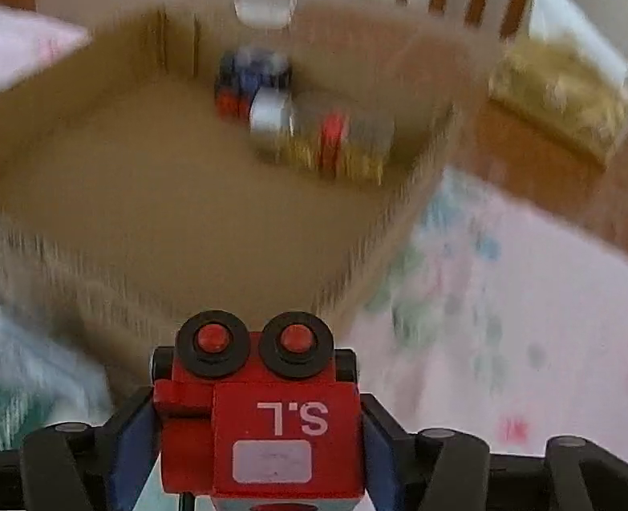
Operator: Find the real distance, not the image one, between the spot at <4, 101> and the red toy train located at <261, 422>.
Robot: 316 millimetres
Operator: Say how much deeper the spot at <12, 32> sits than the spot at <197, 144>.
Robot: 110 millimetres
Operator: How far away does the red toy train located at <261, 422> sit from the point where this was shot?
Robot: 121 millimetres
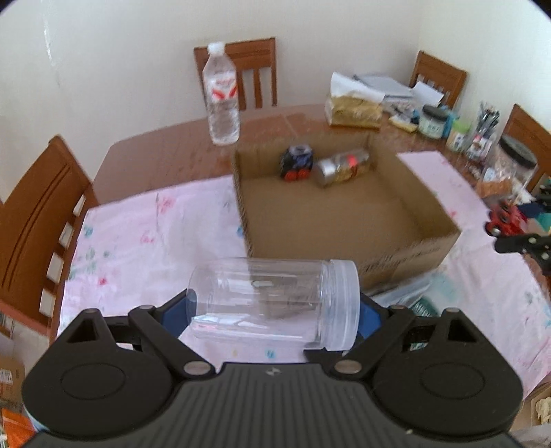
Operator: Find the real distance, not the image one, between the tin can located at <343, 167> and the cardboard box located at <344, 207>.
Robot: 65 millimetres
Operator: How far away does the blue toy train located at <297, 162> sit from the point where this was shot?
Robot: 393 millimetres
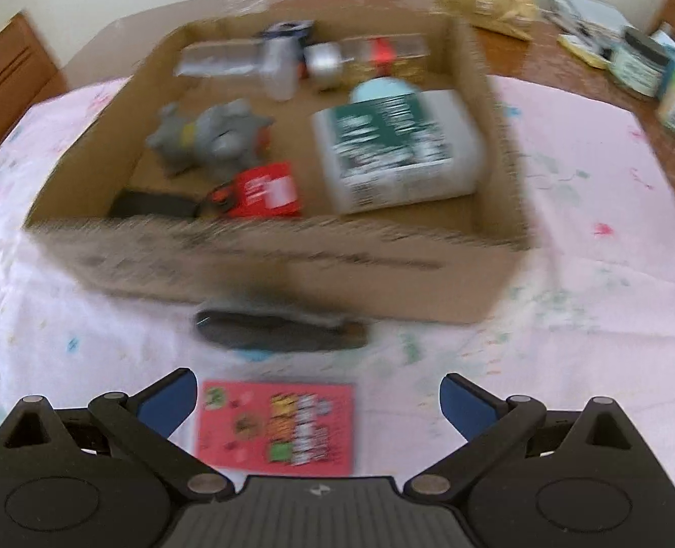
Operator: Find the real distance, not the image one, between the red card pack located at <277, 428> and the cardboard box located at <281, 264>.
Robot: 78 millimetres
Operator: How far away does the red card pack located at <277, 428> sit from the point where this was shot?
Robot: 168 millimetres
